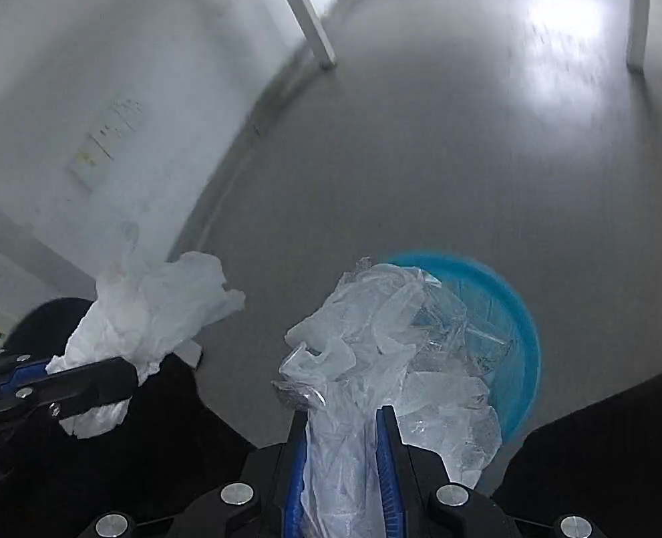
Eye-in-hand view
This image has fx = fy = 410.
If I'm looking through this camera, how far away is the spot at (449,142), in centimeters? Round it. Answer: 90
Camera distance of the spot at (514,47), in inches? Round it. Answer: 40
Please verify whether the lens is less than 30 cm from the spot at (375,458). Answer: yep
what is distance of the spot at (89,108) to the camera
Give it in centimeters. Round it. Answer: 72
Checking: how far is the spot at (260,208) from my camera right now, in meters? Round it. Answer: 1.01
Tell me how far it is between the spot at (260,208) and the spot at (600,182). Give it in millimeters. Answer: 786
